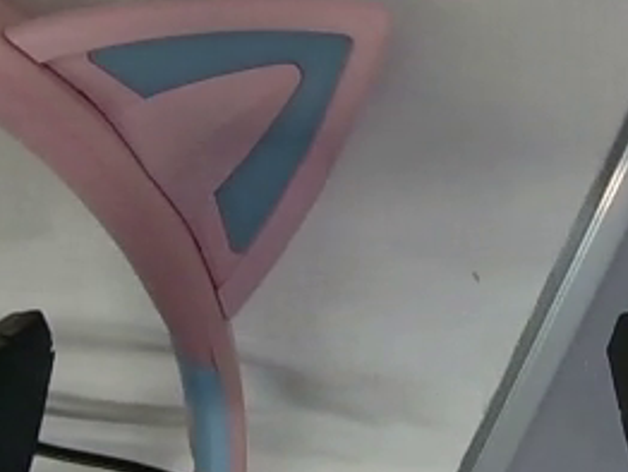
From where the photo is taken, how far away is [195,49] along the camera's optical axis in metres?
0.134

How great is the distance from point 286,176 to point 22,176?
0.162 ft

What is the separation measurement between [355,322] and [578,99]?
0.063 metres

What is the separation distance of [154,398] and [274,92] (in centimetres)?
8.3

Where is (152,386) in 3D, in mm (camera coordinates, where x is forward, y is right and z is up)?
(194, -33, -30)

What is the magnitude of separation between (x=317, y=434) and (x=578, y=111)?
0.090 metres

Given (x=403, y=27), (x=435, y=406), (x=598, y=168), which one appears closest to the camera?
(x=403, y=27)

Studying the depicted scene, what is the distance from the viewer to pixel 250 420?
0.672 ft

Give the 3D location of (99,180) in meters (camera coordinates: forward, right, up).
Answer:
(0.136, -0.031, 0.008)

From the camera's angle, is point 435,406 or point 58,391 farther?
point 435,406

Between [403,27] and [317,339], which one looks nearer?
[403,27]

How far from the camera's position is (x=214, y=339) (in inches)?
6.00

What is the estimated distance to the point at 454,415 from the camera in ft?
0.711

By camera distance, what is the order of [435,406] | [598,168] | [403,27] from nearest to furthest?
[403,27] < [598,168] < [435,406]

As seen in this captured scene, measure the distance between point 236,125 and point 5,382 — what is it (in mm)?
49

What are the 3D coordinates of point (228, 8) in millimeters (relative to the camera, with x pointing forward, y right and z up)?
(133, -12, 32)

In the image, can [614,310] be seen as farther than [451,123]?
Yes

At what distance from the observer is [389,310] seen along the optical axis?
0.645 feet

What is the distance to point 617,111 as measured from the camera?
0.183 m

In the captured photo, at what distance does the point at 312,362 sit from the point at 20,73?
0.095 m

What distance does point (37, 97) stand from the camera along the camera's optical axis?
0.130m

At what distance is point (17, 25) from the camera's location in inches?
5.15

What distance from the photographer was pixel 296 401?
0.671ft
